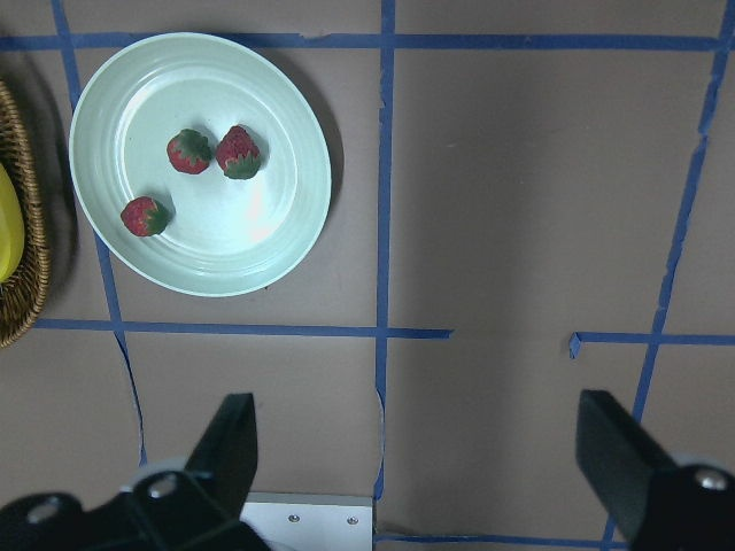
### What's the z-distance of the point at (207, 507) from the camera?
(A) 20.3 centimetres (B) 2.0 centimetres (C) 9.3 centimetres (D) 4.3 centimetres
C

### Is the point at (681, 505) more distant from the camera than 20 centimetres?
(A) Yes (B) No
B

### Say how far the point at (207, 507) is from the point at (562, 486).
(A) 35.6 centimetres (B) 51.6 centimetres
B

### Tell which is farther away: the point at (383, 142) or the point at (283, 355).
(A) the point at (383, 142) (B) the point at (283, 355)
B

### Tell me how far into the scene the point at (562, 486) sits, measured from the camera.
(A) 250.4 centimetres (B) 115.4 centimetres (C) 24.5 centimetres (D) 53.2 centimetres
D

